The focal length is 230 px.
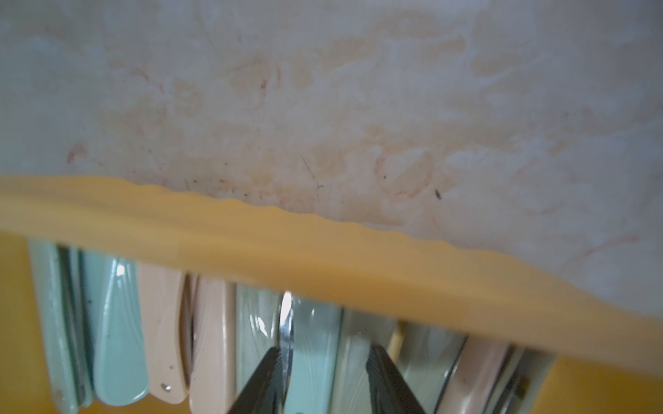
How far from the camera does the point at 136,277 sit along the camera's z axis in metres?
0.096

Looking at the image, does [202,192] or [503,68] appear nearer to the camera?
[503,68]

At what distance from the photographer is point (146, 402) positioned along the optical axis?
0.120 metres

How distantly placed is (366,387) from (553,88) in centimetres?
12.3

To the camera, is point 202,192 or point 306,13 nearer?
point 306,13

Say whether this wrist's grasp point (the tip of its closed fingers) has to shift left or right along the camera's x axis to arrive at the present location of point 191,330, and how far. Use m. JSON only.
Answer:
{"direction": "left", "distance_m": 0.059}

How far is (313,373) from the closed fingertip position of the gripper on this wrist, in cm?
1.4

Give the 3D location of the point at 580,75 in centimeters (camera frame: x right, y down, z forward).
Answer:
(8.1, -4.2, 7.4)

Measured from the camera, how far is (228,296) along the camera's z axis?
0.093 meters

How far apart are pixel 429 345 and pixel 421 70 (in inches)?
3.72

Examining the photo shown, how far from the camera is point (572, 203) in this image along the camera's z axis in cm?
8.3

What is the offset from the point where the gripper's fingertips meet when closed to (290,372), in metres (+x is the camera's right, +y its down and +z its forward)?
(-0.016, 0.013, 0.005)

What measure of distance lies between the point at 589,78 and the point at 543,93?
1.3 centimetres

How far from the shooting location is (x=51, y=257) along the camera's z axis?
0.301ft

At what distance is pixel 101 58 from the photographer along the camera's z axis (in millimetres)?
94

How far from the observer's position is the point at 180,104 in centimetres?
9.4

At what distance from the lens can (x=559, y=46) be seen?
7.3 cm

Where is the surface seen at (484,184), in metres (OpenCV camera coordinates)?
(0.058, -0.011, 0.086)

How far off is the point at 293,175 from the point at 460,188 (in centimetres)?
6.4

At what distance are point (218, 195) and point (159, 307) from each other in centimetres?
5.0

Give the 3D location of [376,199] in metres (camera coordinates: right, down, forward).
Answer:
(0.020, -0.006, 0.093)

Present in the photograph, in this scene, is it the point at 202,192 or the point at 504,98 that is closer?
the point at 504,98

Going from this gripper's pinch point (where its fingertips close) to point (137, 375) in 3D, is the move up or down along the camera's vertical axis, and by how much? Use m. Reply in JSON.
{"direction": "down", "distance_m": 0.022}

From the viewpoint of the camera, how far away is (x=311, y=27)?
0.081m

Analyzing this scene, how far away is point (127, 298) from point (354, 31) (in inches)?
5.27
